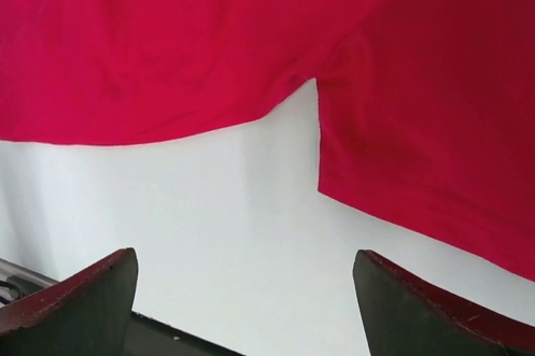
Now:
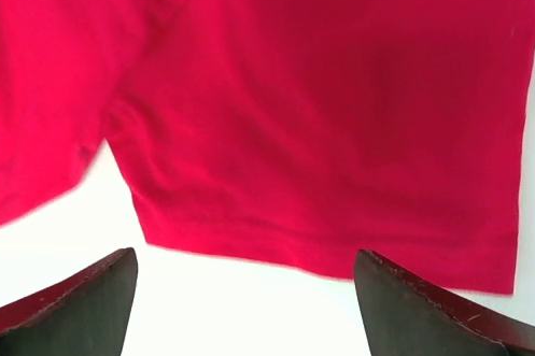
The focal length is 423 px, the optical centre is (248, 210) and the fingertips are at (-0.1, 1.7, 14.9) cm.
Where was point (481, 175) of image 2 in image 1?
out of view
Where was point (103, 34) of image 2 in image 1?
out of view
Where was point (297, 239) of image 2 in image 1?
[502, 227]
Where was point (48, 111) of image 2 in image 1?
[264, 37]
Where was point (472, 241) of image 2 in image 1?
out of view
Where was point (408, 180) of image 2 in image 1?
out of view
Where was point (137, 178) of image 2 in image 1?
[335, 122]
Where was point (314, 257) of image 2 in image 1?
[513, 251]
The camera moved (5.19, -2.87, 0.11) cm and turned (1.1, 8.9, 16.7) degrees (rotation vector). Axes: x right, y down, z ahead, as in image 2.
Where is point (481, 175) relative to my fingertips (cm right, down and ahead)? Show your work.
In image 1: out of view, so can't triangulate
Estimated depth: about 14.5 cm
Right of the camera = (x - centre x) * depth / focal length = (481 - 248) * 14.5 / 423 = 8.0 cm
Down from the camera = (y - centre y) * depth / focal length = (175 - 210) * 14.5 / 423 = -1.2 cm
Offset = (right, down, depth) - fingertips = (8.0, -1.2, 14.5) - (-0.1, 1.7, 14.9) = (8.1, -2.9, -0.4) cm
Is that point where the fingertips would close? no
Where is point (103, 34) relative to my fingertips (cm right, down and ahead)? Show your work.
In image 1: out of view, so can't triangulate
Estimated depth: about 17.7 cm
Right of the camera = (x - centre x) * depth / focal length = (103 - 248) * 17.7 / 423 = -6.1 cm
Down from the camera = (y - centre y) * depth / focal length = (34 - 210) * 17.7 / 423 = -7.4 cm
Offset = (right, down, depth) - fingertips = (-6.1, -7.4, 17.7) - (-0.1, 1.7, 14.9) = (-6.0, -9.1, 2.8) cm
Is that point where the fingertips would close? no
